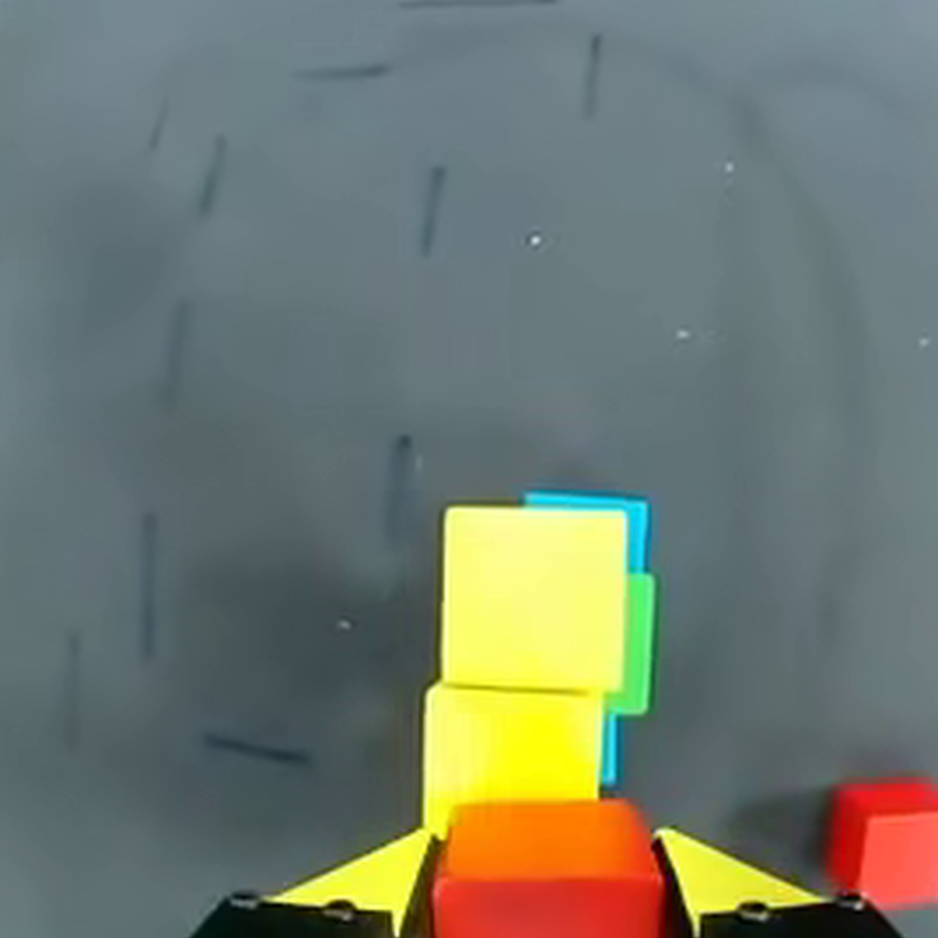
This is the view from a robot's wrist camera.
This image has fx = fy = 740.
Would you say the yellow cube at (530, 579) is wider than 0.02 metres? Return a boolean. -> true
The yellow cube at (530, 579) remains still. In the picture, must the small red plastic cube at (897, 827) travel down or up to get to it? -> up
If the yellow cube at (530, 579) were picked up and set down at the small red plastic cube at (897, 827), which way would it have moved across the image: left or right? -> right
